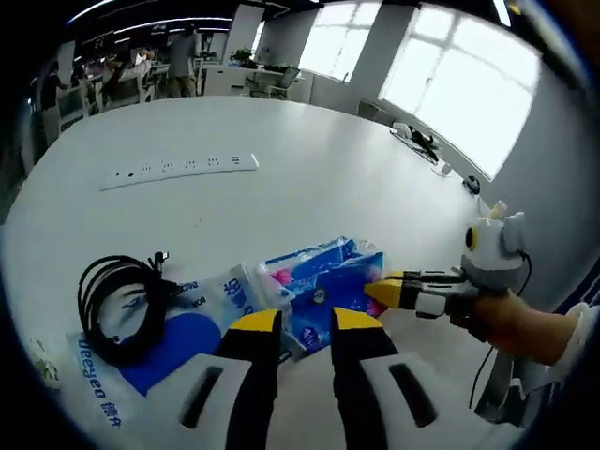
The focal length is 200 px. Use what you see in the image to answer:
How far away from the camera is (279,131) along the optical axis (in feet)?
1.614

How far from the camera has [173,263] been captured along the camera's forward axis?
0.565 feet

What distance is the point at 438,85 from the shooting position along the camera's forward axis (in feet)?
4.783

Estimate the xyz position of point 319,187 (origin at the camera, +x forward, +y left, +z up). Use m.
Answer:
(0.349, -0.024, 0.063)

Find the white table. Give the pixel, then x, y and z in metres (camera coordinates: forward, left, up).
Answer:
(309, 178), at (0.363, -0.007, 0.084)

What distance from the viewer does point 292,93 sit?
278.0 cm

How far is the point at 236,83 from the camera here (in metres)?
2.304

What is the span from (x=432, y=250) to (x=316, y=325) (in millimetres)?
294

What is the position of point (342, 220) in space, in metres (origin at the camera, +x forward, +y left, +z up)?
(0.306, -0.057, 0.004)

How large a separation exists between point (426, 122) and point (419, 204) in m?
2.045

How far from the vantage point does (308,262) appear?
8.36 inches

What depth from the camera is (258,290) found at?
0.161 m

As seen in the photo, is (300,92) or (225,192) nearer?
(225,192)

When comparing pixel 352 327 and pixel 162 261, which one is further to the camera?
pixel 162 261

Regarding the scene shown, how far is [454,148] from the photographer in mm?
1535

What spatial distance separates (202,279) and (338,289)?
142 millimetres

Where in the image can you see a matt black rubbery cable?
[117,295]

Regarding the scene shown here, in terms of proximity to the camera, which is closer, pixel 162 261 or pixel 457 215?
pixel 162 261

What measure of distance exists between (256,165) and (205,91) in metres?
2.784
